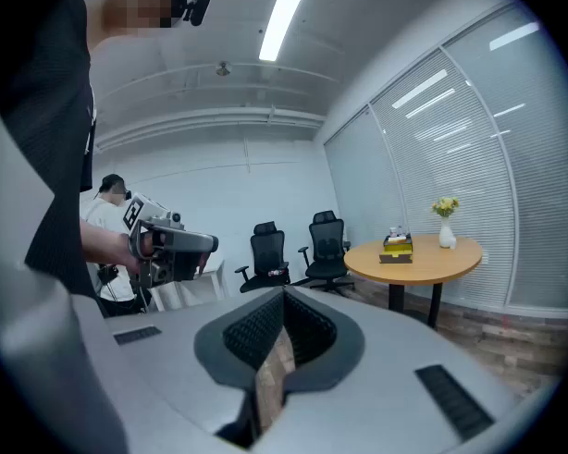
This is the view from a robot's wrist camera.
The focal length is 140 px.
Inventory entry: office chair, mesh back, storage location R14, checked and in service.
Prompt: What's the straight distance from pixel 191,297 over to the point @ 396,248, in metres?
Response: approximately 2.53 metres

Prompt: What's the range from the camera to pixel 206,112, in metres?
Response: approximately 1.42 metres

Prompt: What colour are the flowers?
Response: The flowers are yellow.

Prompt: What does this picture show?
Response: It is a wide-angle view past a gripper into an office-like room with people, office chairs and a round table holding a vase of flowers.

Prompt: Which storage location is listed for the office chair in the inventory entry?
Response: Location R14

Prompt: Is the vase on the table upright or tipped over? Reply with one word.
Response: Upright

